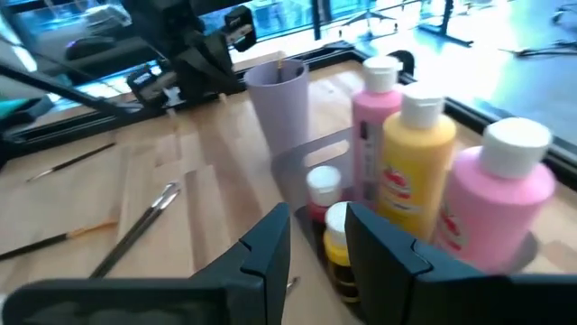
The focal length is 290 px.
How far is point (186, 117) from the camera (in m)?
0.57
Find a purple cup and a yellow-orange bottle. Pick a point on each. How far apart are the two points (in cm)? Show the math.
Purple cup: at (279, 99), depth ≈ 34.1 cm
Yellow-orange bottle: at (419, 130), depth ≈ 19.9 cm
Difference across the image ≈ 11.4 cm
Depth difference = 34.1 − 19.9 = 14.2 cm
Total distance = √(difference across the image² + depth difference²) = √(11.4² + 14.2²) = 18.2 cm
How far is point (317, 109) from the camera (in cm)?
52.6
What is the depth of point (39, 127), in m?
0.58
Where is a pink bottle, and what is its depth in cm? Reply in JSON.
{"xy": [499, 189], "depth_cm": 15.4}
